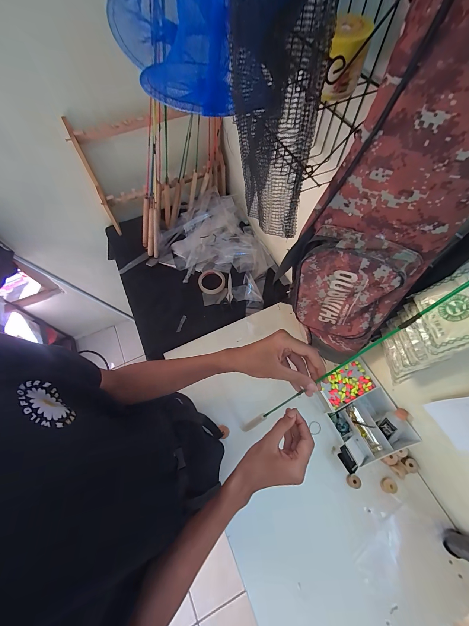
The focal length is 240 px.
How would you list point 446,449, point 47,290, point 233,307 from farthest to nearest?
point 47,290
point 233,307
point 446,449

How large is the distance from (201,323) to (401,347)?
1.791ft

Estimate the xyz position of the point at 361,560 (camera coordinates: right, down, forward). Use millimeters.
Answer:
(285, 552, 538)

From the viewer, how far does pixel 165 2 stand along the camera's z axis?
43.7cm

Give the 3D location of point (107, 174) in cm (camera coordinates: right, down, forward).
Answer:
(-42.7, -46.5, 80.8)

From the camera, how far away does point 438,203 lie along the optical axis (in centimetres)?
25.4

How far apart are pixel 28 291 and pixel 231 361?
130.6 cm

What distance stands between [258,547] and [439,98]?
32.98 inches

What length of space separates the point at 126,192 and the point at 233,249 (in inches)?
16.86

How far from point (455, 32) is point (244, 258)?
71.9 cm

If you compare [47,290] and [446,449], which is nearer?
[446,449]

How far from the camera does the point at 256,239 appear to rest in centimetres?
90.5

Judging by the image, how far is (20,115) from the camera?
62.3cm

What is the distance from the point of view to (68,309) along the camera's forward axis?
4.423 feet

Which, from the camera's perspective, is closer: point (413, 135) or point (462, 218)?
point (413, 135)

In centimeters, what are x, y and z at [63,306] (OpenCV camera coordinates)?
(-94.6, -3.4, 133.3)

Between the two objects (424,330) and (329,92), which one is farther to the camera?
(424,330)

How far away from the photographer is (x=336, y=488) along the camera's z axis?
60.7 cm

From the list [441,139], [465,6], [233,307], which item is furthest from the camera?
[233,307]

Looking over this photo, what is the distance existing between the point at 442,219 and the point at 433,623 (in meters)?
0.793

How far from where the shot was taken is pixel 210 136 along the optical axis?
0.774 m

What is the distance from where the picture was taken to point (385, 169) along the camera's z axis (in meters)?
0.259

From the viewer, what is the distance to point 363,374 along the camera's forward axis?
64.1cm
